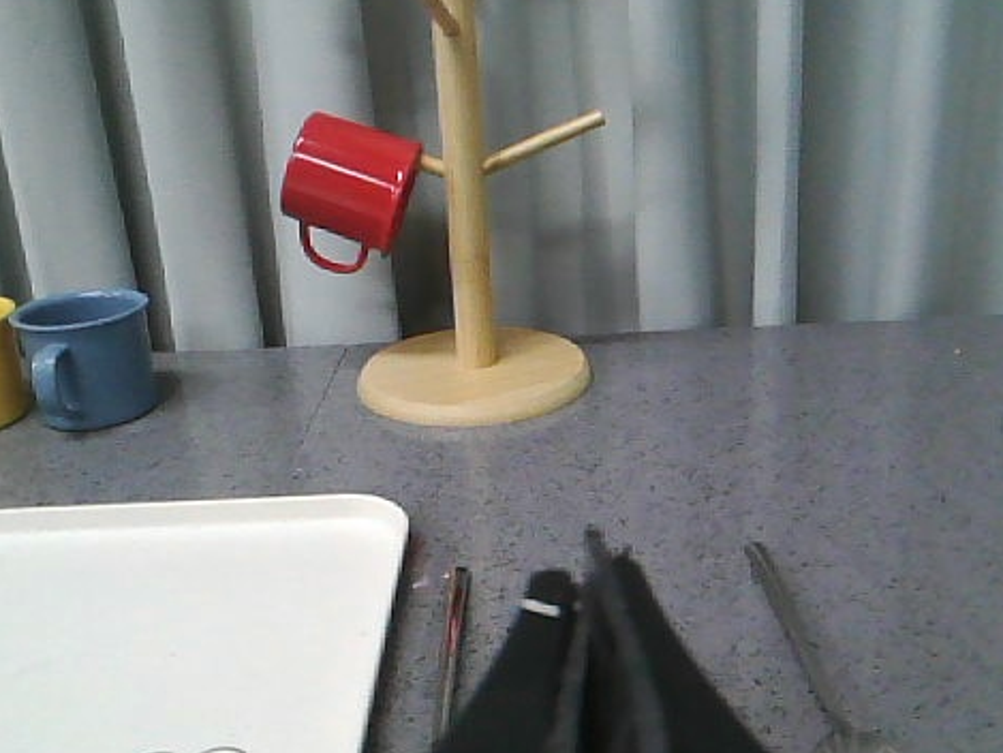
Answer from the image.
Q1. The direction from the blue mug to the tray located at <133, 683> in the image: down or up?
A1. Down

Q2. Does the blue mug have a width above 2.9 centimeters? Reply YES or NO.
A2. YES

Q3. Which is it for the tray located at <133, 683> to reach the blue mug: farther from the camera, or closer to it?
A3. Farther

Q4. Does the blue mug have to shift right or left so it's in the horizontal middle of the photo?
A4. Right

